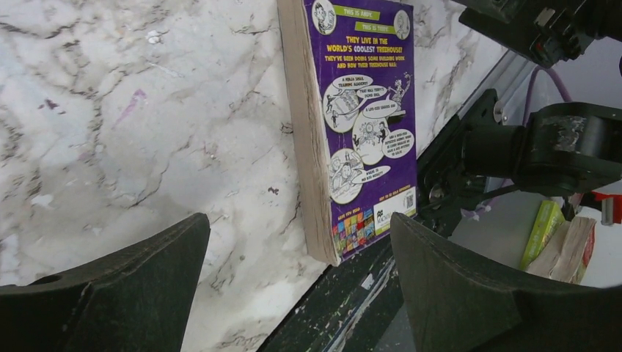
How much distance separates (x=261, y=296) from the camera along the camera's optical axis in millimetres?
242

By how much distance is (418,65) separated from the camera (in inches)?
12.95

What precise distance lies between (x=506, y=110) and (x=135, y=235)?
0.511 meters

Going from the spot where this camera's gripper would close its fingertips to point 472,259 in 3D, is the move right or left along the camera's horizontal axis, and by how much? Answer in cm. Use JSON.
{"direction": "right", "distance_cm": 5.3}

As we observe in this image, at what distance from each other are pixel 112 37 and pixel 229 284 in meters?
0.167

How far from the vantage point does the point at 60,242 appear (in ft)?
0.524

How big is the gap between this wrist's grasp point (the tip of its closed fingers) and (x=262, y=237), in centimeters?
9.6

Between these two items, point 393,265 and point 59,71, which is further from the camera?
point 393,265

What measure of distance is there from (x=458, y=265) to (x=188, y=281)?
0.321ft

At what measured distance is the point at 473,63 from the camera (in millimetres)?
402

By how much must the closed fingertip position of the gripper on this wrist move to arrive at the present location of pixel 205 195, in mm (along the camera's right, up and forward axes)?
(-63, 9, 56)

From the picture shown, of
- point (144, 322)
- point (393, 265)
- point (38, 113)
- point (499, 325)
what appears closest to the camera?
point (499, 325)

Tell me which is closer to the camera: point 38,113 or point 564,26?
point 38,113

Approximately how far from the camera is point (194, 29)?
0.613 ft

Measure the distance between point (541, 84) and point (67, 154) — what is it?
26.55 inches

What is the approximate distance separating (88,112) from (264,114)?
0.338ft

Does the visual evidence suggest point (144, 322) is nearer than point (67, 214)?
Yes

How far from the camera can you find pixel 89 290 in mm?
69

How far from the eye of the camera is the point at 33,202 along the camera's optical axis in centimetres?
15.1

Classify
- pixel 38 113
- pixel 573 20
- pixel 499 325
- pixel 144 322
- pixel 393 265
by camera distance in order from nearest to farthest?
pixel 499 325 < pixel 144 322 < pixel 38 113 < pixel 573 20 < pixel 393 265

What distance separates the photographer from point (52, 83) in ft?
0.492

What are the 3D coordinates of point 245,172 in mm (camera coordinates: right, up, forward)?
(-48, 5, 220)

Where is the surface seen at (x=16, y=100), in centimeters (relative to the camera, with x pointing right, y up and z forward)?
(-13.6, 3.6, 14.3)

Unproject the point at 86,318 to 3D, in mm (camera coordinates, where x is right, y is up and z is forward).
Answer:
(-49, -30, 68)

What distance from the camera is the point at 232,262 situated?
0.223m

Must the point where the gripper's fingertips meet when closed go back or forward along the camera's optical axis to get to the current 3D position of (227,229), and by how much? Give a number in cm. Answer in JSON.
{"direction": "forward", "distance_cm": 6.8}

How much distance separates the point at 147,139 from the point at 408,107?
218mm
